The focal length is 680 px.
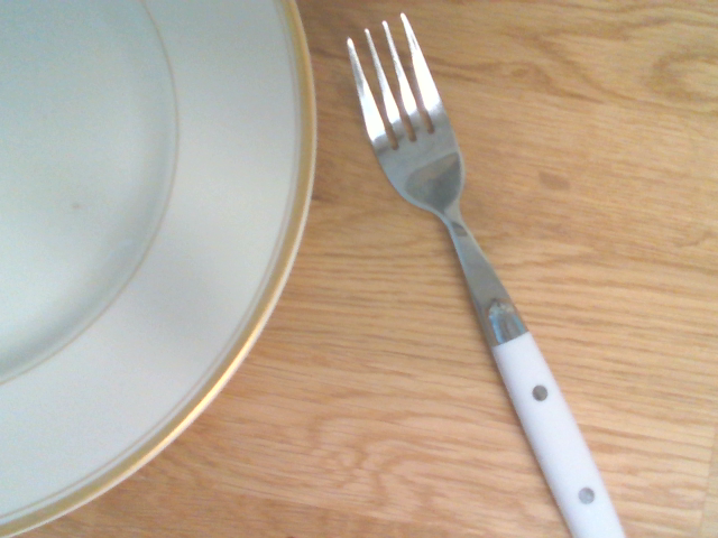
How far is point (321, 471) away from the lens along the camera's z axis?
22.2 centimetres

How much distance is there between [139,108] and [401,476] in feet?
0.481

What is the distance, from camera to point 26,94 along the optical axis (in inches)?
8.79

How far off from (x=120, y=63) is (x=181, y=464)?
5.20 inches

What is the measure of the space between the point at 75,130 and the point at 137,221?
0.122 feet

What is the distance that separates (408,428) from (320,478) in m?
0.033

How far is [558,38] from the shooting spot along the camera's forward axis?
23.3 centimetres

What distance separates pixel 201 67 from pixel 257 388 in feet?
0.342

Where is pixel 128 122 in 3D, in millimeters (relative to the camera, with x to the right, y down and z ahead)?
(-75, -45, 222)

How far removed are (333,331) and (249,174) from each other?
0.058 metres

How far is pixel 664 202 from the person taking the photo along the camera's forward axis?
0.749 feet

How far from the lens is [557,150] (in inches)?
9.03

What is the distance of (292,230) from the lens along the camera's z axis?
8.10 inches

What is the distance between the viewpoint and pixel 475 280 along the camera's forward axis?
0.221m

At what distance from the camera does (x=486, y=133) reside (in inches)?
9.04

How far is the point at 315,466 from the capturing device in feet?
0.727

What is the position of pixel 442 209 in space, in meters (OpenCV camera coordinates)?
(0.027, -0.018, 0.225)

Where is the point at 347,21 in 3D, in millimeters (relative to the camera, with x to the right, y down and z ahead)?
(-4, -82, 234)
